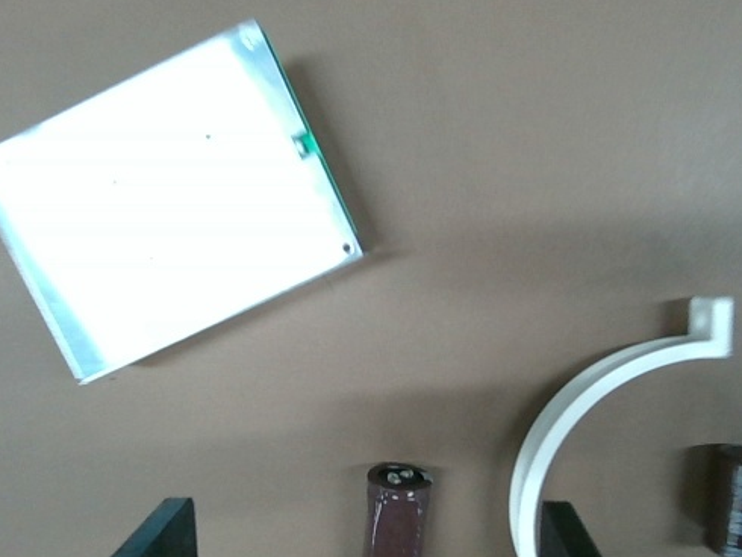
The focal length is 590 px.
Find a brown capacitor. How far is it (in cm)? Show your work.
Location: (397, 536)
Edges: (364, 536), (423, 542)
Size in pixels = sqrt((423 - 364)**2 + (542 - 536)**2) = 59 px
Real size ~ 2.7 cm
Depth = focal length * real size / size in pixels = 590 * 2.7 / 59 = 27.0 cm
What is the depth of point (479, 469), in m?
0.282
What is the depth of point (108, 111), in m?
0.224
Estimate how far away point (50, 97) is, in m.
0.265
